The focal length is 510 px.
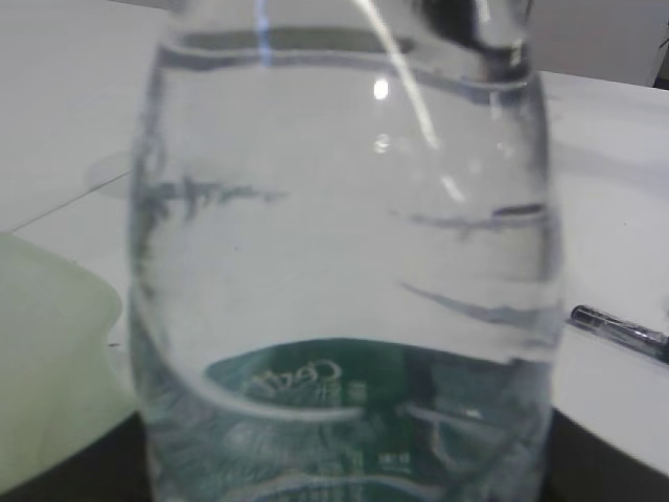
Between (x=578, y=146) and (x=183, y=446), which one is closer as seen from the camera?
(x=183, y=446)

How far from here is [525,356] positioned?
221mm

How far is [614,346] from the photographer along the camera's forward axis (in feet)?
0.77

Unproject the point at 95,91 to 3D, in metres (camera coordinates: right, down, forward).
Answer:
(-0.217, -0.129, 0.469)

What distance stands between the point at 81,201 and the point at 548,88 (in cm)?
52.6

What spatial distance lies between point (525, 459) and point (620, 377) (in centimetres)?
17.5

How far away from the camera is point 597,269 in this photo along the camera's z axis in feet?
0.94

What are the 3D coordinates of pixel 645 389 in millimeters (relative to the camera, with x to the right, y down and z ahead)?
(128, 64, 213)

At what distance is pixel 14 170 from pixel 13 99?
14.3 centimetres

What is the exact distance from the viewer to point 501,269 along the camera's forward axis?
10.65 inches

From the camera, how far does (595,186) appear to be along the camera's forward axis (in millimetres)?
382

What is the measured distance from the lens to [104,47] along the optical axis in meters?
0.60

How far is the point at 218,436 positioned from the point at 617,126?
20.90 inches

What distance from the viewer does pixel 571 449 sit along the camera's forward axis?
0.238 ft

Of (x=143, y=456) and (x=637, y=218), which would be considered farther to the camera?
(x=637, y=218)

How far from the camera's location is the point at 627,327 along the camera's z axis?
23.7 centimetres

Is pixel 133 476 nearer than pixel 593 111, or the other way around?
pixel 133 476
